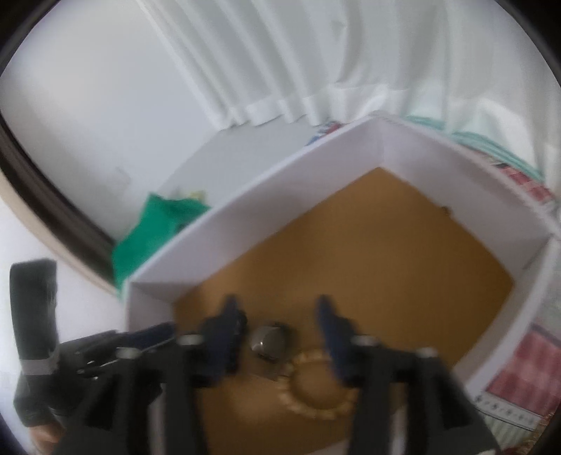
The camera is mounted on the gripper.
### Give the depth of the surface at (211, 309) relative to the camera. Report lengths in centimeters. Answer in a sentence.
From the lens, the surface at (211, 309) is about 29.7 centimeters away.

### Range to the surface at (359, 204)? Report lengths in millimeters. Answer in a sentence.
The z-distance from the camera to the surface at (359, 204) is 295 millimeters.

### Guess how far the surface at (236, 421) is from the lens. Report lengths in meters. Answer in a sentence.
The depth of the surface at (236, 421) is 0.187 meters.

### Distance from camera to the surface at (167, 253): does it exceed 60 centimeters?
no

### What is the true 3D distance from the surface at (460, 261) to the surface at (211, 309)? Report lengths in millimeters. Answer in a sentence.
The segment joining the surface at (460, 261) and the surface at (211, 309) has a length of 341 millimeters.

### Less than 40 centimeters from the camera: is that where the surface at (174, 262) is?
yes

